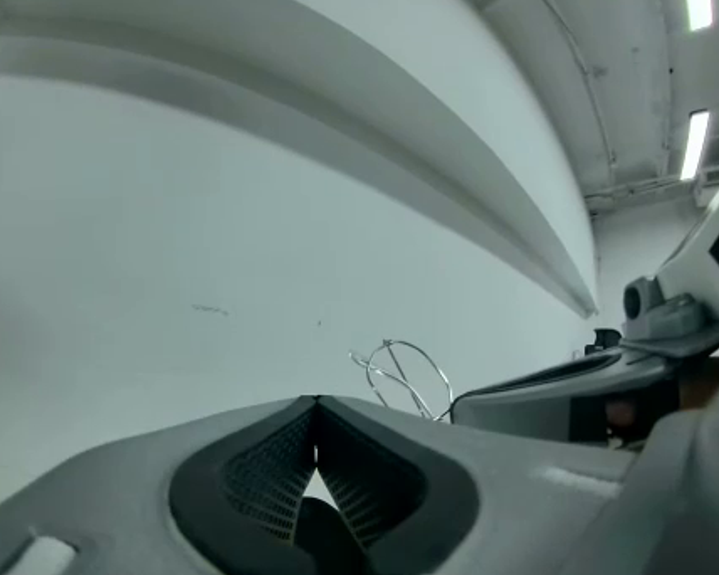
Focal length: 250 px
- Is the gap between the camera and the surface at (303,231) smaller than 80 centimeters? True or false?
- True
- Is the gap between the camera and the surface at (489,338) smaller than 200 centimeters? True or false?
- True
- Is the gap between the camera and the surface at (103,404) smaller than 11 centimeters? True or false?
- False
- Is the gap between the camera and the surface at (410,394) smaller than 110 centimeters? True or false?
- True
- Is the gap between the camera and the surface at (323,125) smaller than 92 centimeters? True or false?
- True
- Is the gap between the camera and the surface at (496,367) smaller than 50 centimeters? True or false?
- False
